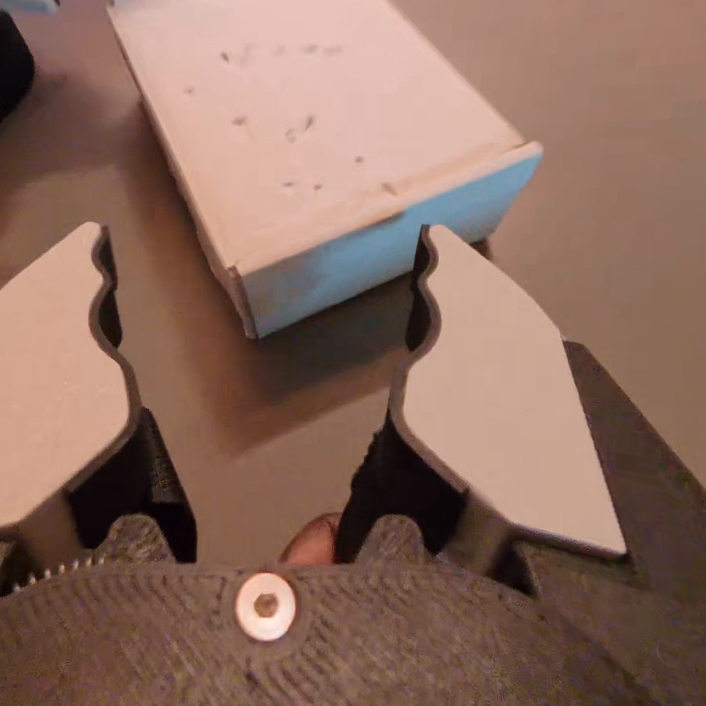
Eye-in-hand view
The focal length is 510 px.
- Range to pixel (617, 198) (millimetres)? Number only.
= 225
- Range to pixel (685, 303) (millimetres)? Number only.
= 211
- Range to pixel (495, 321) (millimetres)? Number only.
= 99
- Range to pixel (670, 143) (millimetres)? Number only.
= 236
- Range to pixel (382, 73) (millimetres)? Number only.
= 169
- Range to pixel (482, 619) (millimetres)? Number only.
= 58
